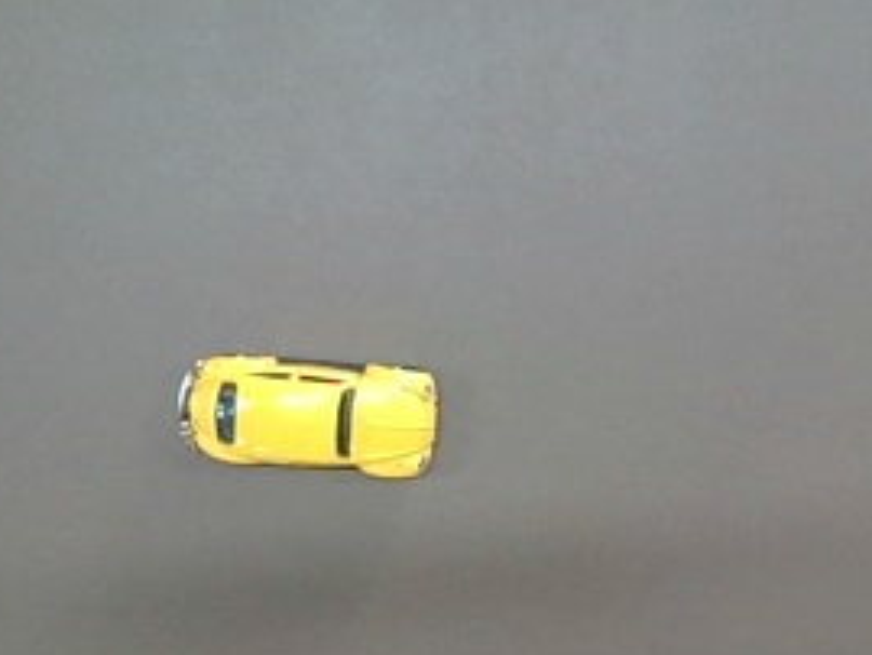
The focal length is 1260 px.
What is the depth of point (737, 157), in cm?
54.3
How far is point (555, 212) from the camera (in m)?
0.55
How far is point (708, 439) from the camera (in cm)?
56.2
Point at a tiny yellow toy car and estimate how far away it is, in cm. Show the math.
Pixel: (364, 419)
Endpoints: (178, 401), (436, 426)
Apparent size = sqrt((436 - 178)^2 + (426 - 401)^2) = 259 px
Actual size ≈ 11.0 cm
Distance = focal length * actual size / apparent size = 1260 * 11.0 / 259 = 53.5 cm
